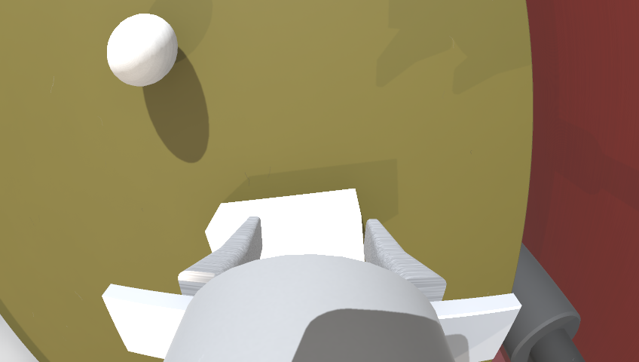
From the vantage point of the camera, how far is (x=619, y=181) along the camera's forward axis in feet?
1.25

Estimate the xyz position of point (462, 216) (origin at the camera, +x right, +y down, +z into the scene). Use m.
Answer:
(0.099, 0.024, 0.208)

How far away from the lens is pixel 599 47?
36.3 centimetres

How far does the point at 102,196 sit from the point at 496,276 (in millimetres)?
317

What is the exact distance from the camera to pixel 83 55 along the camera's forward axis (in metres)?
0.16

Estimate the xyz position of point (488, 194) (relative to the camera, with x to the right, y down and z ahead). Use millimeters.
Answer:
(116, 10, 201)

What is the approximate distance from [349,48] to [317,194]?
8.8cm

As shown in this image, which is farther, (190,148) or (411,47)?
(190,148)

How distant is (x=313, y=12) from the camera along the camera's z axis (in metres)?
0.16

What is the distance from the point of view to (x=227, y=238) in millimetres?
174

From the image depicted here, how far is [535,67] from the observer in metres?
0.58

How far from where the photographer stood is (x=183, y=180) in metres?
0.20

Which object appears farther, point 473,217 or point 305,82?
point 473,217

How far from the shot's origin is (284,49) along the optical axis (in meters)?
0.17

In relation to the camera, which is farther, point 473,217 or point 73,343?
point 73,343

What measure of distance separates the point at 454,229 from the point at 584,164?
49.8 cm

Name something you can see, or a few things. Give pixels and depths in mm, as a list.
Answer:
- block [296,224]: 170 mm
- ball [142,50]: 129 mm

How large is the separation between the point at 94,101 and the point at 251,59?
11.3 cm
